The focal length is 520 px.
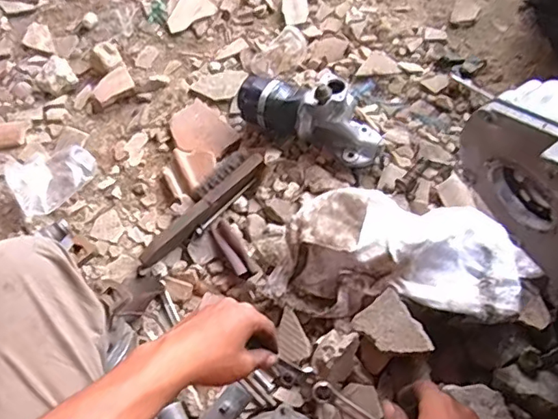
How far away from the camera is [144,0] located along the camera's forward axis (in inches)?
39.29

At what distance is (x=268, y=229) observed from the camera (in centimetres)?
76.7

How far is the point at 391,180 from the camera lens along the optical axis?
0.801 metres

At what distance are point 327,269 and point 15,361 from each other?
40.7 centimetres

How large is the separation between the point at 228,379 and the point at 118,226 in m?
0.400

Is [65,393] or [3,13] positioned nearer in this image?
[65,393]

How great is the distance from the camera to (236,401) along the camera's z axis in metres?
0.630

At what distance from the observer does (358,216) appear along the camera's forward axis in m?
0.699

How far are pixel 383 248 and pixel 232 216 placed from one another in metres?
0.241

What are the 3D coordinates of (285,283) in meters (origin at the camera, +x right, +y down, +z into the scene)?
(0.008, 0.102, 0.712)

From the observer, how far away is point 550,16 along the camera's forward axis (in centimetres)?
88.0

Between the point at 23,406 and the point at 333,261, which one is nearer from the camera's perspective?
the point at 23,406

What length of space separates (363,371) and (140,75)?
2.017ft

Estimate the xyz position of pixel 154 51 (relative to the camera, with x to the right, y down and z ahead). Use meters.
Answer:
(-0.228, -0.288, 0.950)

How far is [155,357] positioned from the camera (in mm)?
426

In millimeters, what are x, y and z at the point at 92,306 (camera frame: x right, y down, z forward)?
(-166, 87, 463)

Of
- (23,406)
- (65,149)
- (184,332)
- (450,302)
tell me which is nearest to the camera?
(23,406)

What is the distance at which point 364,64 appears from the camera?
909 millimetres

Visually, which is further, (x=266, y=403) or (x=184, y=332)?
(x=266, y=403)

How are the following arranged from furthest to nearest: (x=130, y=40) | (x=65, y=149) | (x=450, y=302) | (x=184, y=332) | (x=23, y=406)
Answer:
1. (x=130, y=40)
2. (x=65, y=149)
3. (x=450, y=302)
4. (x=184, y=332)
5. (x=23, y=406)

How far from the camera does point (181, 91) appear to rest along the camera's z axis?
35.36 inches

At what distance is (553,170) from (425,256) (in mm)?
326

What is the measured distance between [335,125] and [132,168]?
33.2cm
